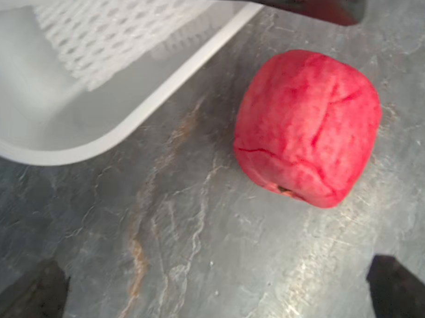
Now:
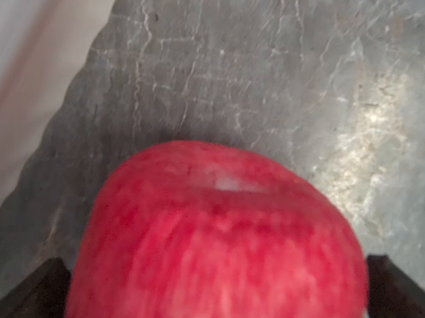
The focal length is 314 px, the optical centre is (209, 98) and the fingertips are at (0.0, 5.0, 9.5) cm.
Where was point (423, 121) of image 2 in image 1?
[404, 109]
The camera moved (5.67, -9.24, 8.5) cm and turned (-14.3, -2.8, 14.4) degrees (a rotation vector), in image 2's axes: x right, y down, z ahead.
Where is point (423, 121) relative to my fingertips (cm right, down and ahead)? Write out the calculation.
Same point in image 1: (404, 109)
Lens distortion: small
With the camera's turn undone = (404, 109) rotated by (14.3, 2.8, -14.4) degrees = (421, -26)
Parallax in y = -26 - 121 = -147 px
Pixels from centre = -26 - 98 = -124 px
Depth = (focal length × move down - pixels from centre × move ahead) / parallax = (314 × (-9.24) - (-124) × 8.5) / (-147) = (-2901.36 - (-1054)) / (-147) = -1847.36 / (-147) = 12.6 cm
Right of the camera = (x - centre x) × depth / focal length = (423 - 209) × 12.6 / 314 = 8.6 cm
Down from the camera = (y - centre y) × depth / focal length = (121 - 98) × 12.6 / 314 = 0.9 cm
Offset = (right, down, depth) - fingertips = (8.6, 0.9, 12.6) - (0.0, 5.0, 9.5) = (8.6, -4.1, 3.1) cm
Would closing now pinch that exact spot? no
